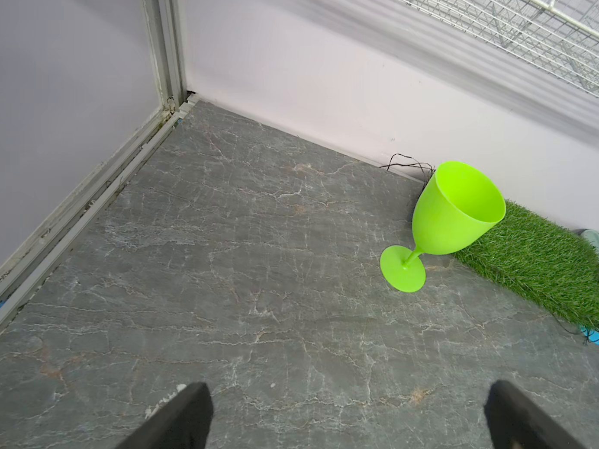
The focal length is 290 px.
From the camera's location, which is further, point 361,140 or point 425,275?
point 361,140

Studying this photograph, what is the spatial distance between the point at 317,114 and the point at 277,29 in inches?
5.39

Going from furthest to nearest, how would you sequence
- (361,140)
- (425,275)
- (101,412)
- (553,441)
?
(361,140) > (425,275) > (101,412) > (553,441)

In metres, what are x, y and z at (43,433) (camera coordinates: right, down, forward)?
(-0.205, 0.160, 0.267)

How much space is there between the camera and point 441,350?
35.6 centimetres

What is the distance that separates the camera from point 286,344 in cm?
33.3

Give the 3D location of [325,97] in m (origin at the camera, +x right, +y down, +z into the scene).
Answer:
(0.050, -0.209, 0.521)

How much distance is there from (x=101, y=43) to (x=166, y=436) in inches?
18.40

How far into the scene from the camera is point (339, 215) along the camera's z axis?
458 mm

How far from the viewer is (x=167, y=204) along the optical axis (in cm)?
41.4

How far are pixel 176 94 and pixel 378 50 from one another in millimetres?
359

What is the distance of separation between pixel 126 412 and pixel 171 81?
0.48m

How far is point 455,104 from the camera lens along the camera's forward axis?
0.47m

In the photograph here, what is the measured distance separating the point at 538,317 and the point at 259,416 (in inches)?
17.28

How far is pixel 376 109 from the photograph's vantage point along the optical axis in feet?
1.67

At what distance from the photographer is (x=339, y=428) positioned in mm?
292

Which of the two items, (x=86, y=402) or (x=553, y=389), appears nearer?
(x=86, y=402)

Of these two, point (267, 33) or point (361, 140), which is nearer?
point (267, 33)

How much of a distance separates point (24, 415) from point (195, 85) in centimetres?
48.8

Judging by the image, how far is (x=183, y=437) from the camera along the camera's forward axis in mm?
86

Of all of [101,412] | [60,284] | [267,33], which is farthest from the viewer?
[267,33]

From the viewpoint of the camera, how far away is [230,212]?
42.4 centimetres

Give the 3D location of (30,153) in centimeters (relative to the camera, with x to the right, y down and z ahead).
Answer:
(-28.5, -7.1, 36.4)
